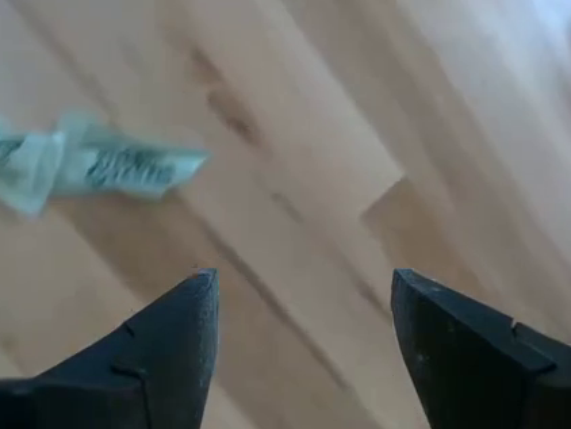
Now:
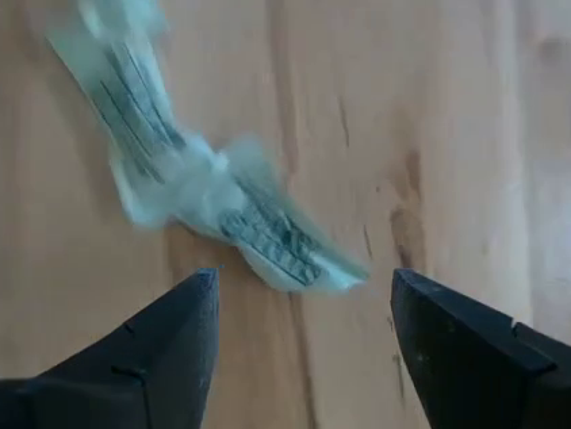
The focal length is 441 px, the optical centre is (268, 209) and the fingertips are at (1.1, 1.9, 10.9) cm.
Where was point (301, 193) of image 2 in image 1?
[130, 122]
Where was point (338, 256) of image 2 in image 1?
[181, 151]
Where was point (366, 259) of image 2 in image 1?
[202, 141]
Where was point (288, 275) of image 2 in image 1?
[152, 183]
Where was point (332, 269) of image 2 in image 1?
[180, 161]
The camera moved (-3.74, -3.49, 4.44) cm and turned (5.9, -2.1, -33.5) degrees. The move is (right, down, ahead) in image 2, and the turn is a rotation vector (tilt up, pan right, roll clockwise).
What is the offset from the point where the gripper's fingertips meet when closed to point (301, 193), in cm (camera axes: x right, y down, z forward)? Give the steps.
Same point in image 1: (130, 122)
Lens distortion: small
Corrected for the turn = (130, 122) rotated by (-5.9, 2.1, 33.5) degrees = (205, 112)
Disparity in x = 205 - 301 = -96 px
Pixels from centre = 205 - 268 = -63 px
Depth = (focal length * move right - pixels from centre * move ahead) / disparity = (441 * (-3.74) - (-63) * 4.44) / (-96) = (-1649.34 - (-279.72)) / (-96) = -1369.62 / (-96) = 14.3 cm
Right of the camera = (x - centre x) * depth / focal length = (301 - 268) * 14.3 / 441 = 1.1 cm
Down from the camera = (y - centre y) * depth / focal length = (193 - 209) * 14.3 / 441 = -0.5 cm
From the fingertips = (right, down, depth) - fingertips = (1.1, -0.5, 14.3) - (1.1, 1.9, 10.9) = (0.0, -2.4, 3.4) cm
If I closed now, would that point be between the fingertips? no
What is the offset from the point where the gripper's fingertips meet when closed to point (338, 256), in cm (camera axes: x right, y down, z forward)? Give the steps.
Same point in image 1: (181, 151)
Lens distortion: small
Corrected for the turn = (181, 151) rotated by (-5.9, 2.1, 33.5) degrees = (231, 161)
Disparity in x = 231 - 338 = -107 px
Pixels from centre = 231 - 268 = -37 px
Depth = (focal length * move right - pixels from centre * move ahead) / disparity = (441 * (-3.74) - (-37) * 4.44) / (-107) = (-1649.34 - (-164.28)) / (-107) = -1485.06 / (-107) = 13.9 cm
Right of the camera = (x - centre x) * depth / focal length = (338 - 268) * 13.9 / 441 = 2.2 cm
Down from the camera = (y - centre y) * depth / focal length = (256 - 209) * 13.9 / 441 = 1.5 cm
From the fingertips = (right, down, depth) - fingertips = (2.2, 1.5, 13.9) - (1.1, 1.9, 10.9) = (1.1, -0.4, 3.0) cm
If I closed now, would that point be between the fingertips? no
